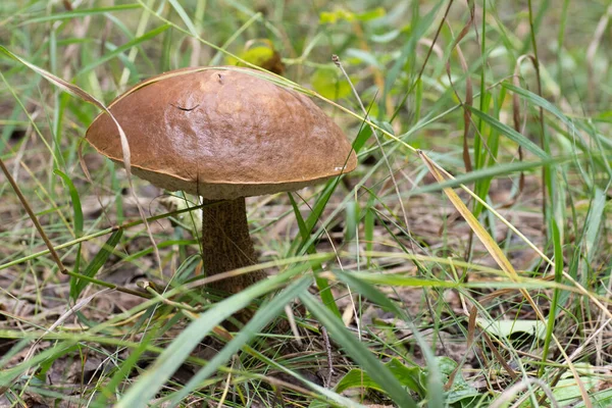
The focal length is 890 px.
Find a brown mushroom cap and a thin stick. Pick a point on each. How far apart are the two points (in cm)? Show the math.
Brown mushroom cap: at (222, 135), depth ~ 36.5 cm
Thin stick: at (328, 356), depth ~ 39.3 cm
Gap in the image plane ~ 10.5 cm
Depth gap = 39.3 - 36.5 = 2.8 cm
Distance = sqrt(gap in the image plane**2 + depth gap**2) = sqrt(10.5**2 + 2.8**2) = 10.9 cm
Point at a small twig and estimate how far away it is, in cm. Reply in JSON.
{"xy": [378, 143], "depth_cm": 39.8}
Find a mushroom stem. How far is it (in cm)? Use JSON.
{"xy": [227, 245], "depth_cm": 42.8}
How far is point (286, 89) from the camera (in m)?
0.397
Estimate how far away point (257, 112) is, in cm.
37.4
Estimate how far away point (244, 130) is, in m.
0.368
